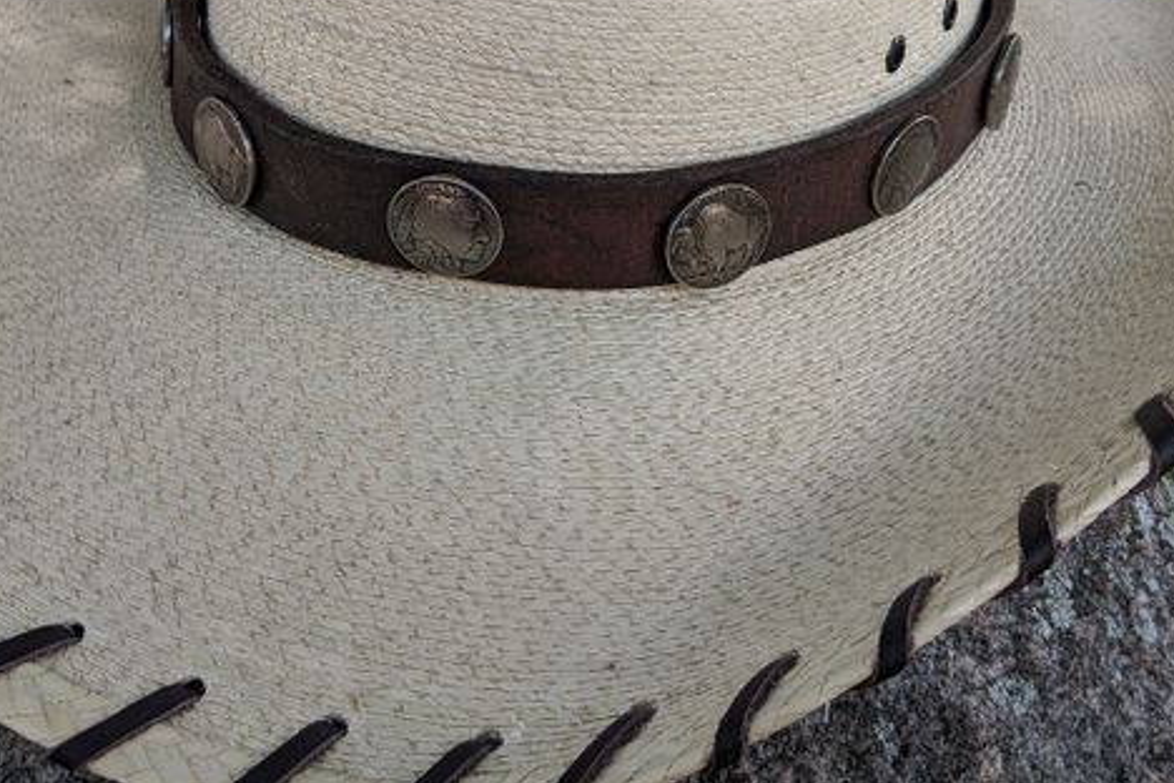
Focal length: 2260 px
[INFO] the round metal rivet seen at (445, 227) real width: 19 millimeters
